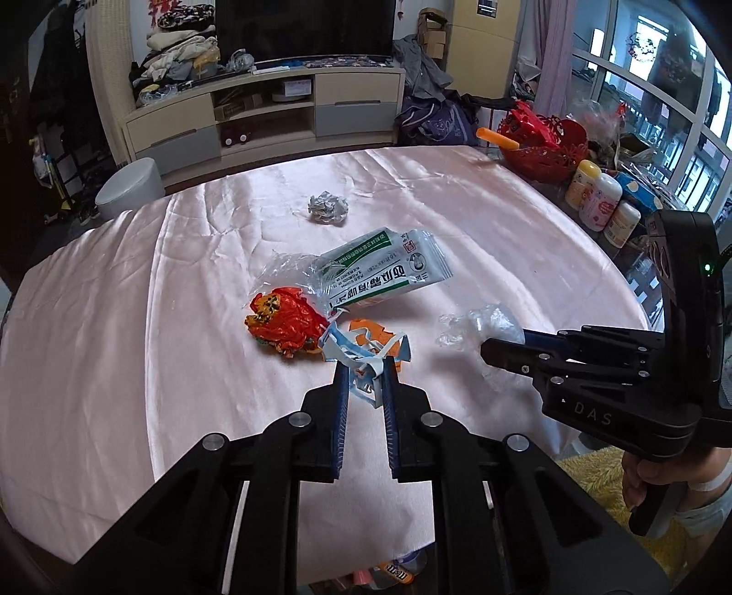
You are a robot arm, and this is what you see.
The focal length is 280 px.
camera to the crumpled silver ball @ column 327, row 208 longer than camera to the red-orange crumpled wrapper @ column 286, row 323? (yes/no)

yes

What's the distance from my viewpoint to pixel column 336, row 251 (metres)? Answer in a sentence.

Its depth is about 0.234 meters.

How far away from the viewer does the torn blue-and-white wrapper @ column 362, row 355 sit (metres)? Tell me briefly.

0.130 meters, roughly.

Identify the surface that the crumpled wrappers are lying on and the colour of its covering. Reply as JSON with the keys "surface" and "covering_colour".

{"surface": "table", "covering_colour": "pale pink"}

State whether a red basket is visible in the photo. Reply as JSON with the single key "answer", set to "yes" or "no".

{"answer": "yes"}

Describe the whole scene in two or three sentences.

A table with a shiny pale pink cloth holds a green-and-white packet, a crumpled silver ball, a red wrapper, clear plastic and other scraps. Black gripper jaws in the foreground are at a crumpled blue-and-white piece, while a second black gripper marked DAS, held by a person's hand, reaches in from the right towards some clear plastic. Behind the table are a low cabinet with a TV, a stool, a red basket, some bottles and large windows.

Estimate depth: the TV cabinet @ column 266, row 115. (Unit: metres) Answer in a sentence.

That's 1.244 meters.

